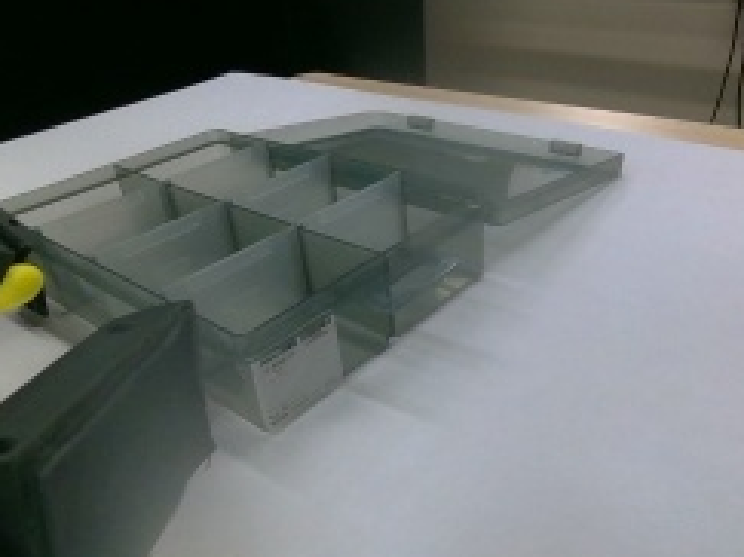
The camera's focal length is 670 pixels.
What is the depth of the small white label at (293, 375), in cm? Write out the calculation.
Real span ≈ 3.4 cm
Opposite edges: (257, 399), (339, 346)
Span in pixels = √((339 − 257)² + (399 − 346)²) = 98 px
Distance from the camera = focal length × real span ÷ span in pixels = 670 × 3.4 ÷ 98 = 23.2 cm
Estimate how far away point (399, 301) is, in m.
0.255
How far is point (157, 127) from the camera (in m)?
0.553
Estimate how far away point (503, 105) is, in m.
0.601
